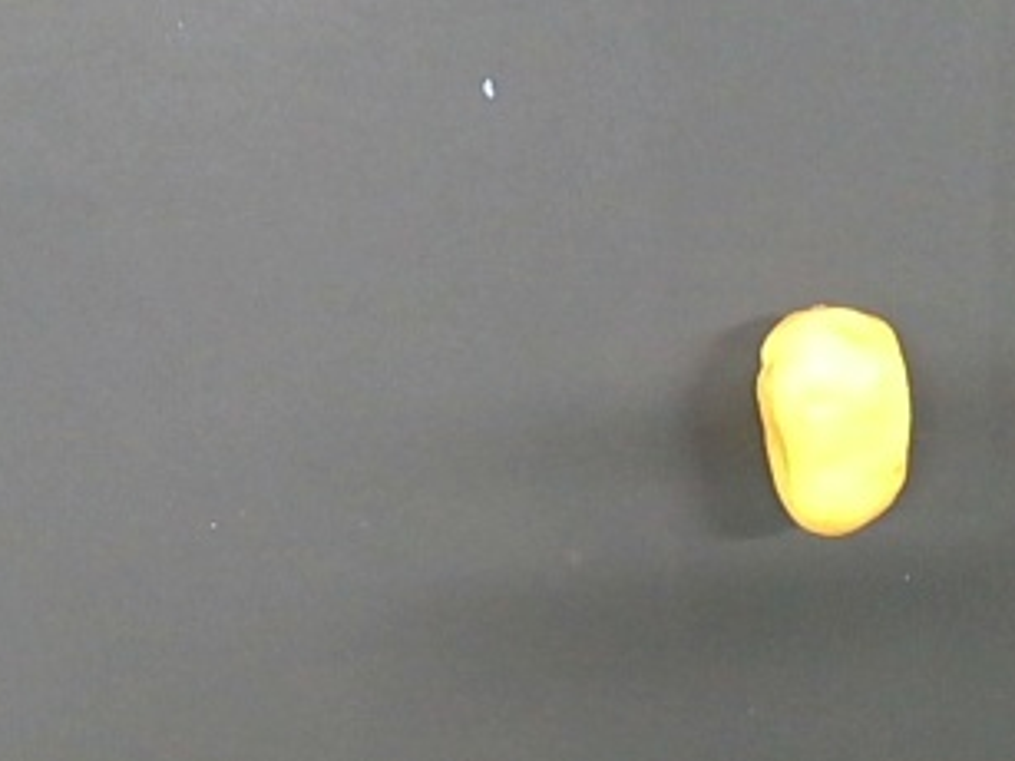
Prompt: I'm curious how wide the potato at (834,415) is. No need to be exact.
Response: About 2 in, judging by the image.

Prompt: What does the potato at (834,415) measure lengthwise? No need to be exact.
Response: Maybe 4 in.

